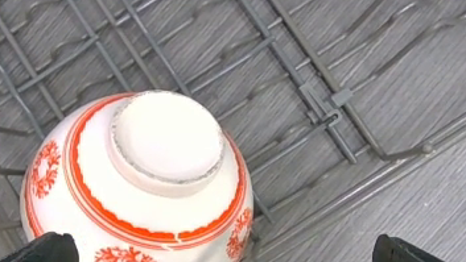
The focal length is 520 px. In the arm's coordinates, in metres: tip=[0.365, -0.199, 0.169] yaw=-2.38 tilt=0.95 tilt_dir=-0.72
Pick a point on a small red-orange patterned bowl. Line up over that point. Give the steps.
Small red-orange patterned bowl: at (137, 174)
Where the gripper would land: (251, 234)
Gap right in the image ≈ -0.041 m
Gap up in the image ≈ 0.025 m
Image right, in the arm's axes = (cos(yaw), sin(yaw)) = (cos(-2.38), sin(-2.38)) = (-0.724, -0.690)
Image up, in the arm's axes = (-sin(yaw), cos(yaw)) = (0.690, -0.724)
Move = gap right × image right + gap up × image up = -0.041 × (-0.724, -0.690) + 0.025 × (0.690, -0.724) = (0.047, 0.010) m
Target = tip + move = (0.365, -0.199) + (0.047, 0.010) = (0.412, -0.189) m
Distance to move = √(0.047² + 0.010²) = 0.048 m
Lined up before moving (within 0.02 m)? 0.048 ≥ 0.02, so no
